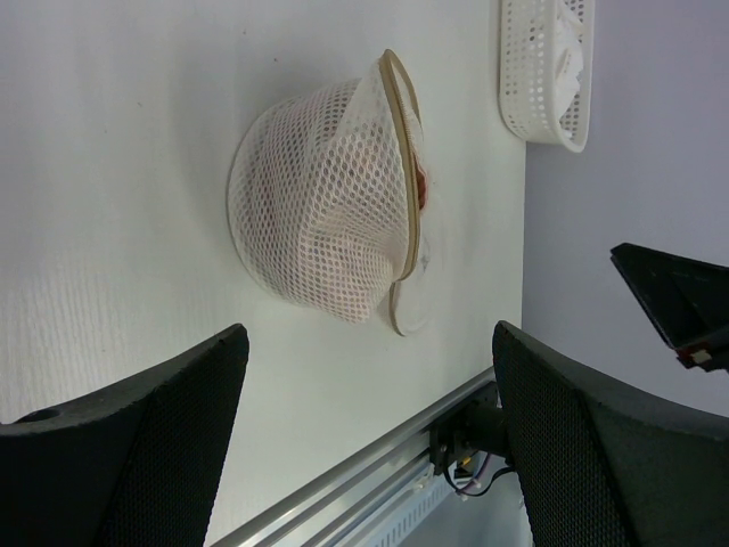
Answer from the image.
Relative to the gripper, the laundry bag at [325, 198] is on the left.
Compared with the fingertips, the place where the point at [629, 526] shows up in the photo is lower.
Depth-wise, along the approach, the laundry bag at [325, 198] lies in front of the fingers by 11 cm.
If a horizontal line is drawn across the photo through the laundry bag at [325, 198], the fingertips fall below it.
